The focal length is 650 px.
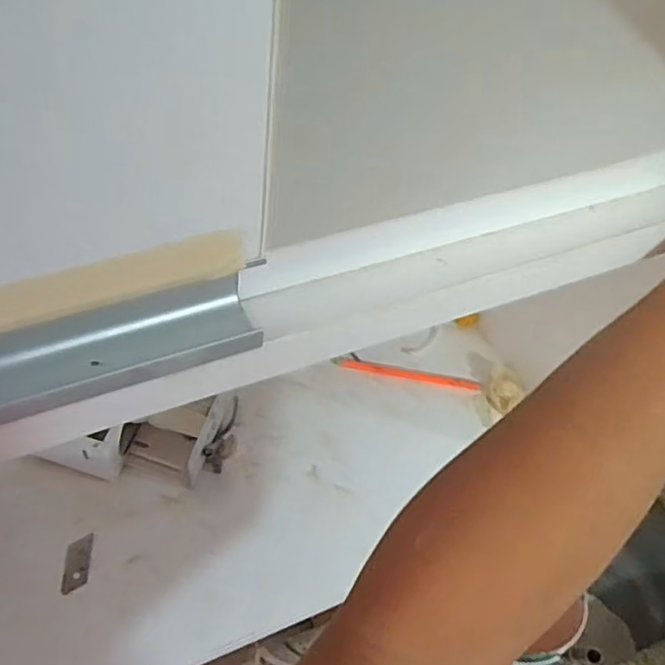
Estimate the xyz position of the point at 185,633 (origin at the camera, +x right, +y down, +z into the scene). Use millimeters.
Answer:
(-109, 222, 463)

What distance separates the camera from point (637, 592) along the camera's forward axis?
139.2cm

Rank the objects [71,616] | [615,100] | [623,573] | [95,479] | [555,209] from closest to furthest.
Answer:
[555,209] → [615,100] → [71,616] → [95,479] → [623,573]

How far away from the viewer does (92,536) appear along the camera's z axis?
0.486 meters

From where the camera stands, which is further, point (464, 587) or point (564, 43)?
point (564, 43)

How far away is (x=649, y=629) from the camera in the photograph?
1.365m

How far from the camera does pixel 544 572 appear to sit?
0.265 meters

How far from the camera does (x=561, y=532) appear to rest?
261 millimetres

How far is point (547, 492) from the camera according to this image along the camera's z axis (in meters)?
0.258

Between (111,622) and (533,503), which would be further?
(111,622)

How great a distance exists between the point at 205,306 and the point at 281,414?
1.293 feet

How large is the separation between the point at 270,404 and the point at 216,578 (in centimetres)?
16.2

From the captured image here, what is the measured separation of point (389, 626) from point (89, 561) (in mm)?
302

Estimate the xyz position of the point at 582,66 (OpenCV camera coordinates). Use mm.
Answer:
(110, -116, 302)

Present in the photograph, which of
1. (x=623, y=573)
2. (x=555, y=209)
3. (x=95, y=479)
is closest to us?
(x=555, y=209)

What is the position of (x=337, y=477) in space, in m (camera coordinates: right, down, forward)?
(0.004, 0.124, 0.551)

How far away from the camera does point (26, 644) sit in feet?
1.460

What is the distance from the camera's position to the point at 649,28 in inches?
12.33

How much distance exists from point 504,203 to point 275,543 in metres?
0.357

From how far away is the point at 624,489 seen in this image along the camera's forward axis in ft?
0.845

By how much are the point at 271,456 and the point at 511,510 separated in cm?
32.2

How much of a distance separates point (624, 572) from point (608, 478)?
4.416ft

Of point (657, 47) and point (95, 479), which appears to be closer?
point (657, 47)
